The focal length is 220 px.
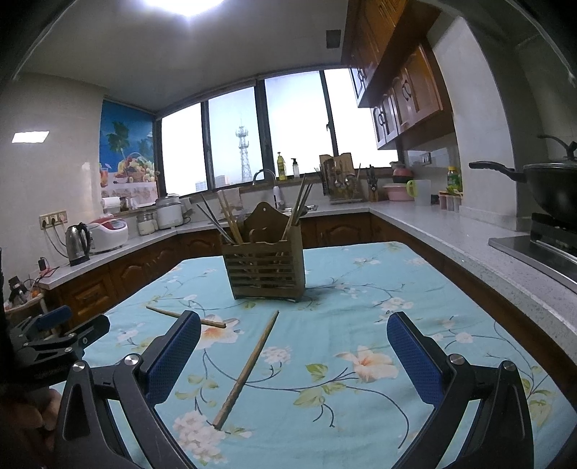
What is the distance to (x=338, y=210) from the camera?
1.387 meters

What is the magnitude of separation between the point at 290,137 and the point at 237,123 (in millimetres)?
595

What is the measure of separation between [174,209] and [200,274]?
5.030ft

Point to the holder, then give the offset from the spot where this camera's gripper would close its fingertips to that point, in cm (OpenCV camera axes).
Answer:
(265, 267), offset (-5.2, -0.1, 27.8)

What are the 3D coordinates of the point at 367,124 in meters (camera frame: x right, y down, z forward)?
(0.726, -1.195, 1.835)

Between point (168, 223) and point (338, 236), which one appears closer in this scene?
point (338, 236)

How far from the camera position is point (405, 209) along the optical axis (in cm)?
108.1

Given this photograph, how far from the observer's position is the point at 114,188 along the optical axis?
1.523 metres

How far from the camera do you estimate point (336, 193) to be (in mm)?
1713

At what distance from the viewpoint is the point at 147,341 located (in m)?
0.296

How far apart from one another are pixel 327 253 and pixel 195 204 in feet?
6.141

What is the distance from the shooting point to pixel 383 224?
1046 mm

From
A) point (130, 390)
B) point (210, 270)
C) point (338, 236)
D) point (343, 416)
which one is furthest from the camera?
point (338, 236)

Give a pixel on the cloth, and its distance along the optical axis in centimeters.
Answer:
[360, 414], 15.7 centimeters

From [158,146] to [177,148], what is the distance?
28.7 centimetres

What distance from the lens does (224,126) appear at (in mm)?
2047

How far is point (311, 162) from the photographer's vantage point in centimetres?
201.7

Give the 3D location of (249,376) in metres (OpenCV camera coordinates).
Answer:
(-0.051, 0.153, 0.229)

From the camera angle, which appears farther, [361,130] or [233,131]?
[233,131]
